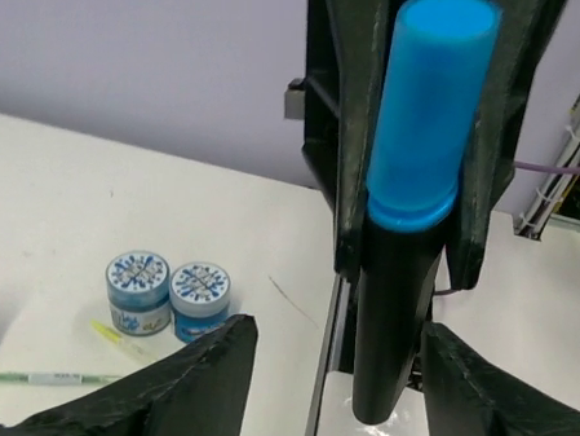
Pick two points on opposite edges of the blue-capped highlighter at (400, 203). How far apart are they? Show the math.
True size ≈ 1.5 cm
Opposite edges: (368, 196), (447, 215)
Apparent size = √((447 - 368)² + (215 - 196)²) = 81 px
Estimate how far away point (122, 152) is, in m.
0.778
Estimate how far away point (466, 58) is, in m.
0.075
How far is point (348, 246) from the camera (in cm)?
10.3
